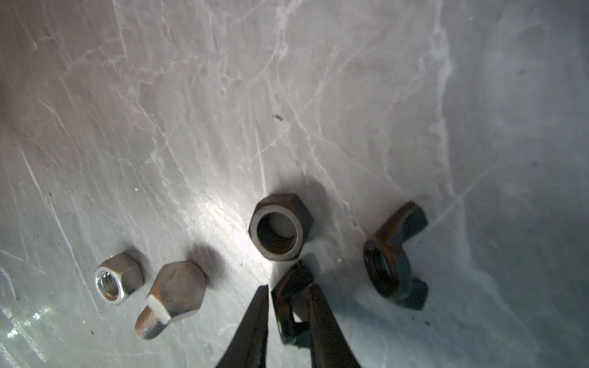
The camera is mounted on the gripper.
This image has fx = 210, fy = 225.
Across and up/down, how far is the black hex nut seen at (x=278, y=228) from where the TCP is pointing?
3 mm to the left, 26 mm up.
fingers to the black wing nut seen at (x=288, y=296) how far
Around 8 mm.
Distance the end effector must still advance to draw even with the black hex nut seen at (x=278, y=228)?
Around 14 mm.
